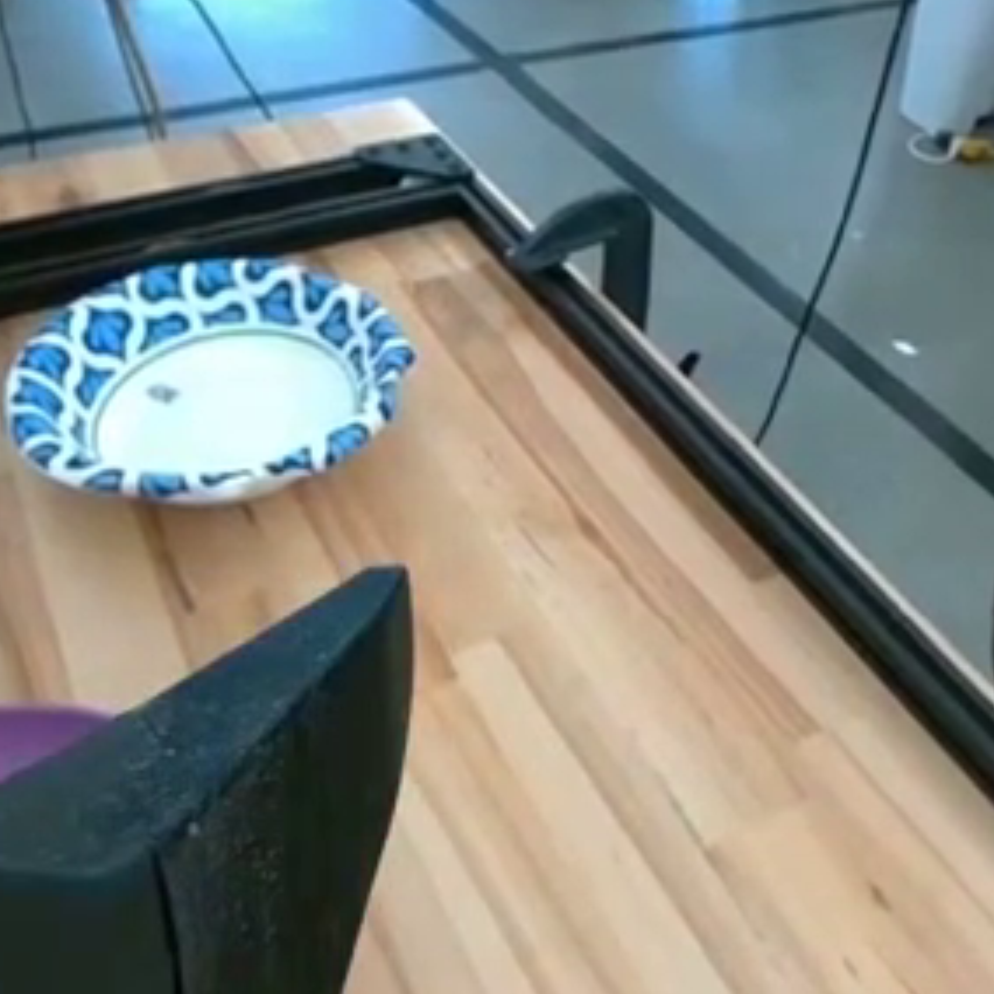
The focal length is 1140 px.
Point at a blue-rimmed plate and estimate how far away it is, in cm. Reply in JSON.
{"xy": [204, 383], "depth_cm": 59.1}
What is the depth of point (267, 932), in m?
0.071
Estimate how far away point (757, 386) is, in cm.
200.1
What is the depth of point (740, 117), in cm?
282.7
